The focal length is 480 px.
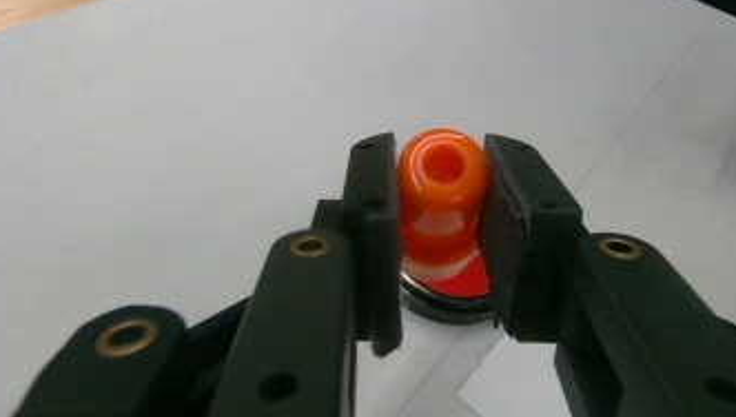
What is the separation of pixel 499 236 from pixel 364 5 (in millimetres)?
291

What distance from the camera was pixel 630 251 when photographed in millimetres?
74

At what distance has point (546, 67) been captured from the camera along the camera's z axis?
319 millimetres

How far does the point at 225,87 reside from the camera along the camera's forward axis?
0.895ft

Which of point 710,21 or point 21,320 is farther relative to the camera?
point 710,21

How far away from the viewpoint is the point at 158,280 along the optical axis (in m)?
0.196

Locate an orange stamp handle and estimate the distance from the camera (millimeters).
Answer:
(442, 194), 100 millimeters

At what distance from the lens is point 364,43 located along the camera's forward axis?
1.029 ft

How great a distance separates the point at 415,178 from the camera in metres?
0.101

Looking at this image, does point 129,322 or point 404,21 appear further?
point 404,21

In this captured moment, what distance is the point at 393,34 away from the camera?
1.060 ft

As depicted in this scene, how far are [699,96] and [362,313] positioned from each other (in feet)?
1.129

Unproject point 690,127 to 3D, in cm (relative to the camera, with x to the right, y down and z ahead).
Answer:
(20.8, -5.2, 29.5)

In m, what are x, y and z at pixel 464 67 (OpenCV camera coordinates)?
(0.063, -0.091, 0.308)

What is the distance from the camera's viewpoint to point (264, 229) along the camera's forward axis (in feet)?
0.709

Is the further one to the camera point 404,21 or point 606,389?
point 404,21

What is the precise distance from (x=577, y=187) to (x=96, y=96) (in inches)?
10.07

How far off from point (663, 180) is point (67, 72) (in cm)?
33.1
